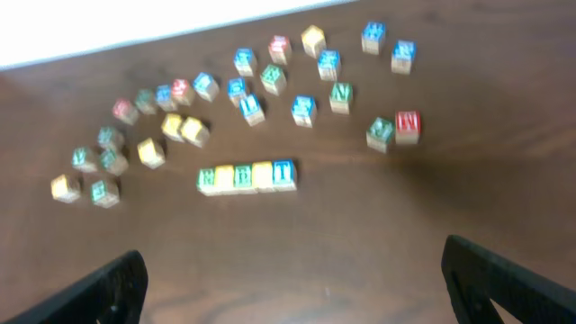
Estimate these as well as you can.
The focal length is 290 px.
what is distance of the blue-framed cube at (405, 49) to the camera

~17.6 in.

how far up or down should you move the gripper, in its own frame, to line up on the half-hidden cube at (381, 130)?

Down: 2.3 in.

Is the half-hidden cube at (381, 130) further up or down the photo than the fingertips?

Up.

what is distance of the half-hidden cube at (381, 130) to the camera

~16.0 in.

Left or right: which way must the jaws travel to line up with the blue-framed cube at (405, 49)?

Right.

